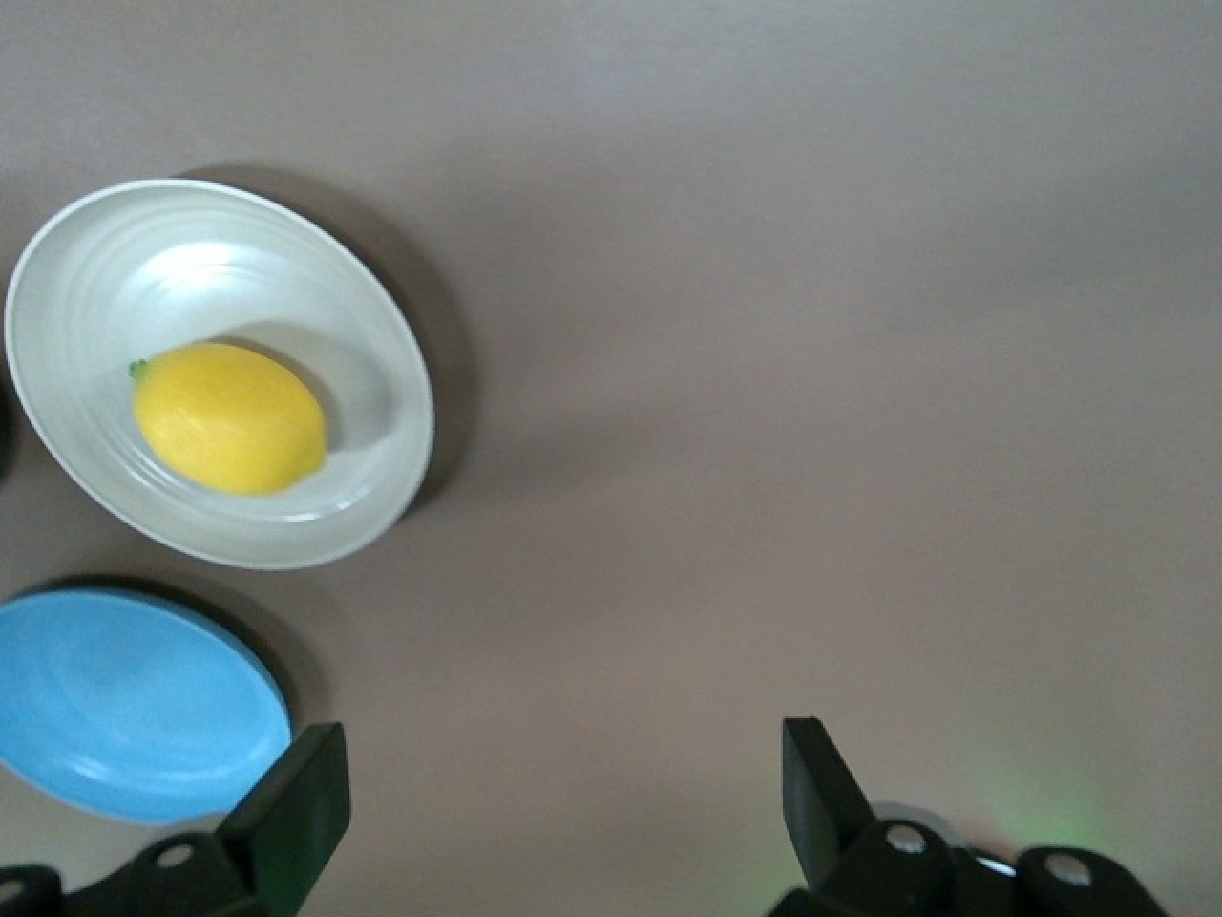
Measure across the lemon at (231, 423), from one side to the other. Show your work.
Actual size ≈ 6.8 cm
Edges: (231, 344), (231, 493)
Apparent size = 493 − 344 = 149 px
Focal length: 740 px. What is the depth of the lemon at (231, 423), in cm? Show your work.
Depth = focal length × actual size / apparent size = 740 × 6.8 / 149 = 33.8 cm
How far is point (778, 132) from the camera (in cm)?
31.6
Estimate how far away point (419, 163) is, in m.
0.326
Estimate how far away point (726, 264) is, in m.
0.344
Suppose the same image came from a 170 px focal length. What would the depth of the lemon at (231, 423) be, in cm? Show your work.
Depth = focal length × actual size / apparent size = 170 × 6.8 / 149 = 7.8 cm
